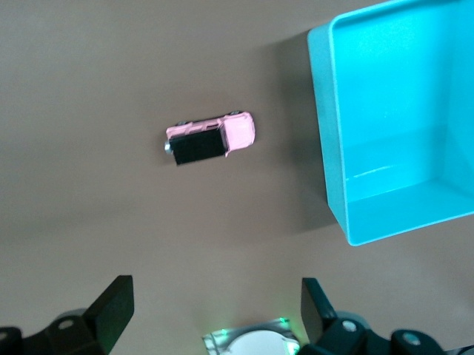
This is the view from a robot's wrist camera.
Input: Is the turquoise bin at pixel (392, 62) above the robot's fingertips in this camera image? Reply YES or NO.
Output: YES
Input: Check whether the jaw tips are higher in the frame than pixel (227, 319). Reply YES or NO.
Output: YES
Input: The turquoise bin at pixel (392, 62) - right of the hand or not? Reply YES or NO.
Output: YES
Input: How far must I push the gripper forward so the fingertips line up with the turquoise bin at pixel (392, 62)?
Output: around 28.6 centimeters
